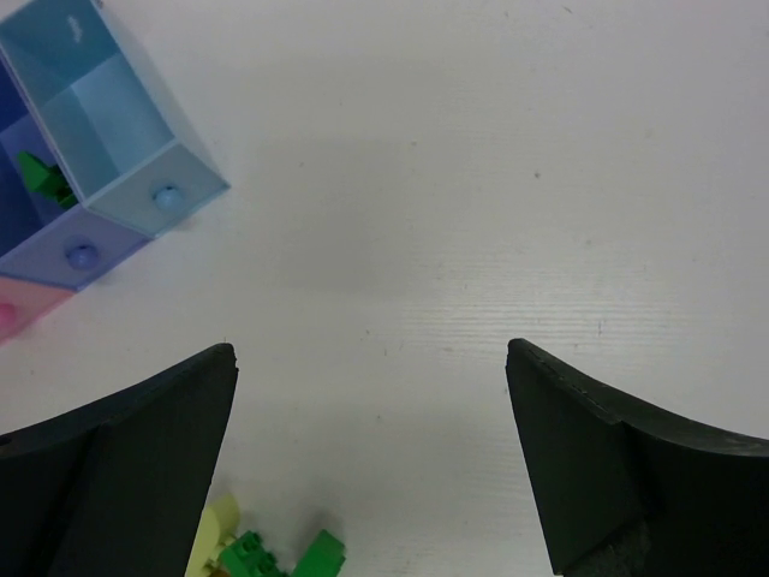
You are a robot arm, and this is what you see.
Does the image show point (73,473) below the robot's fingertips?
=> Yes.
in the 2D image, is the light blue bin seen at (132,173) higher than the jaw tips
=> Yes.
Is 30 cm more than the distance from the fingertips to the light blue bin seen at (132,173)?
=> Yes.
